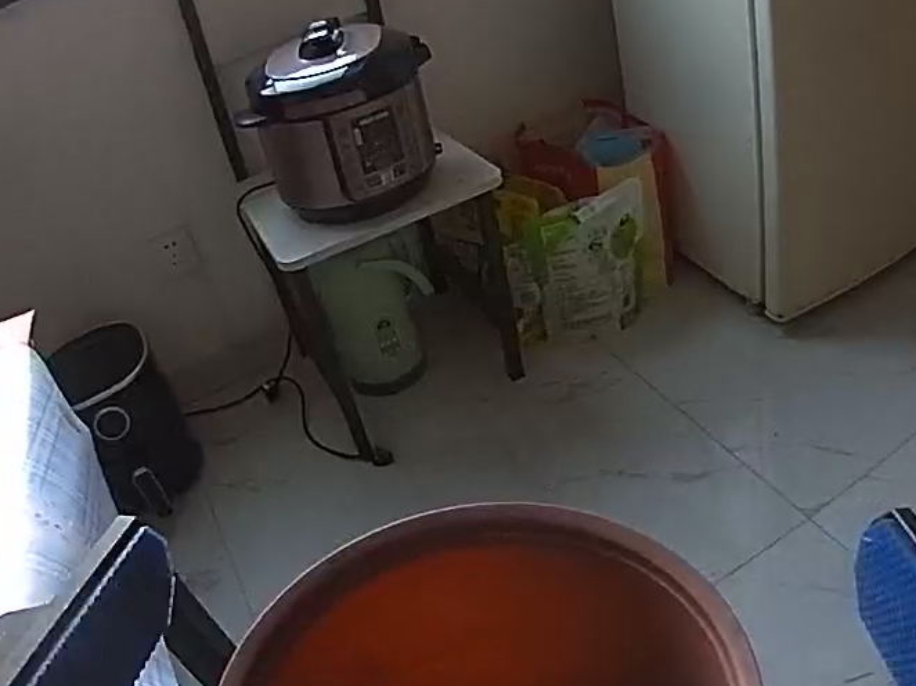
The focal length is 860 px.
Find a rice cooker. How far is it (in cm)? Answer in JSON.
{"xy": [338, 107], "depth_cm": 119.3}
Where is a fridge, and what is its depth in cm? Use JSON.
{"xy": [783, 2], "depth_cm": 121.6}
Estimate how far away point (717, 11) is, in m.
1.329
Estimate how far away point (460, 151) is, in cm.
143.9
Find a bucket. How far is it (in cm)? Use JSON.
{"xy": [537, 625], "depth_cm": 45.3}
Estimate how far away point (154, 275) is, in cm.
156.5
